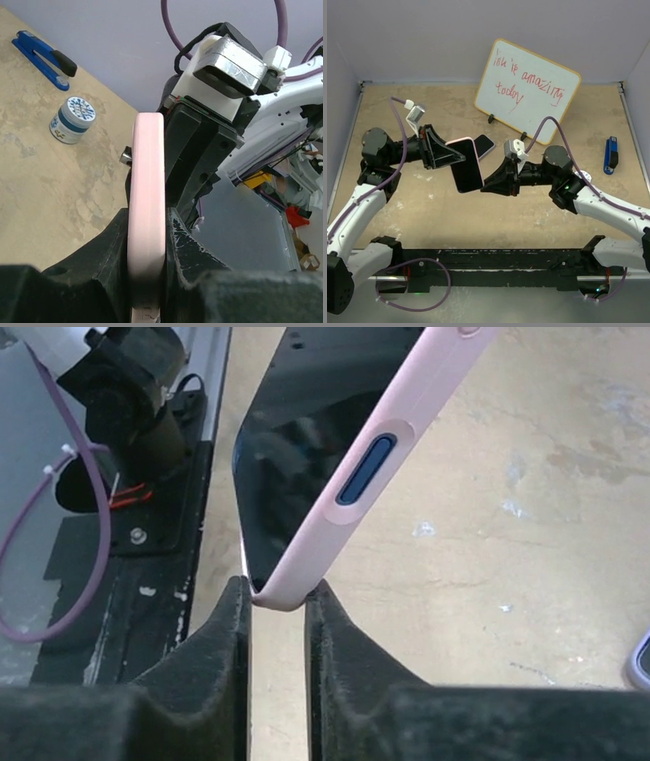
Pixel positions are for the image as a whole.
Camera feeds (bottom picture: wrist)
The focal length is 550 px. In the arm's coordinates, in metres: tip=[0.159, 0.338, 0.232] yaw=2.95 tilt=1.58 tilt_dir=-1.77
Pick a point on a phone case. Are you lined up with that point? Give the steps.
Phone case: pixel (417, 398)
Going straight down, the gripper lands at: (281, 587)
Offset right in the picture: about 0.036 m
Offset up in the picture: about -0.002 m
Picture right, in the arm's axes = (cos(yaw), sin(yaw)) = (cos(2.95), sin(2.95)) = (-0.982, 0.190)
Picture up, in the arm's axes = (-sin(yaw), cos(yaw)) = (-0.190, -0.982)
Move = offset right * picture right + offset up * picture up = 0.036 * (-0.982, 0.190) + (-0.002) * (-0.190, -0.982) = (-0.035, 0.009) m
Target = tip + move = (0.159, 0.338) + (-0.035, 0.009) = (0.124, 0.347) m
Distance to move = sqrt((-0.035)^2 + 0.009^2) = 0.036 m
Lined up (within 0.02 m)? 0.036 >= 0.02, so no
